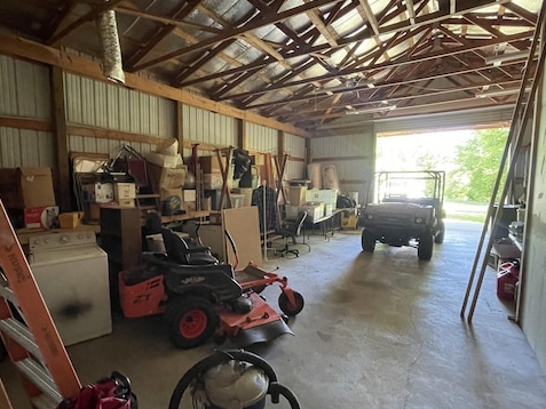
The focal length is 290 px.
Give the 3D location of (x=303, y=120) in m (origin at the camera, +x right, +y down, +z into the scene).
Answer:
(0.92, -2.72, 9.75)

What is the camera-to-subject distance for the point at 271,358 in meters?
2.36

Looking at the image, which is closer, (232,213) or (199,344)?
(199,344)

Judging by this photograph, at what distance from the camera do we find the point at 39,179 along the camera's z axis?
3266 millimetres

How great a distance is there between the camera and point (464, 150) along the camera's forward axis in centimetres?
1778

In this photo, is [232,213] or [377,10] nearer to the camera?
[232,213]

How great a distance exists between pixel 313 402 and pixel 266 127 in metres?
7.53

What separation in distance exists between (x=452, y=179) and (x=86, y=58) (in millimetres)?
19262

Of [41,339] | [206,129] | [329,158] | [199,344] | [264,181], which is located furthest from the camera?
[329,158]

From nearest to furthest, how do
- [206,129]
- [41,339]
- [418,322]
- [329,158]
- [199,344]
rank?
1. [41,339]
2. [199,344]
3. [418,322]
4. [206,129]
5. [329,158]

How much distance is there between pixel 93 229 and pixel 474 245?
7.68 metres

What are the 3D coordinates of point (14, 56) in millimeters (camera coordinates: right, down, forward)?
(-3290, -1879, 3381)

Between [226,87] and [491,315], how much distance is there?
5691 millimetres

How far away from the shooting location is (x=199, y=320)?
251cm

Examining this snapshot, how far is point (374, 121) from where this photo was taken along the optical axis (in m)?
9.82

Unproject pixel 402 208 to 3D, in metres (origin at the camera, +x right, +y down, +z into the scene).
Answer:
(2.24, 0.08, 5.50)

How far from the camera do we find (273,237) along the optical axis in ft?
23.1

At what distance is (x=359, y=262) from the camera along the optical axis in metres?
5.39

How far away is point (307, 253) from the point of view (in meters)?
5.98

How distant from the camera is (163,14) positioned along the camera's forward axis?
3.81m

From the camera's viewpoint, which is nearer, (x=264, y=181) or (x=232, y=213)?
(x=232, y=213)

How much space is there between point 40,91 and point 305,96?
5.19 meters

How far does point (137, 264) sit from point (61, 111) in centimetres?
262
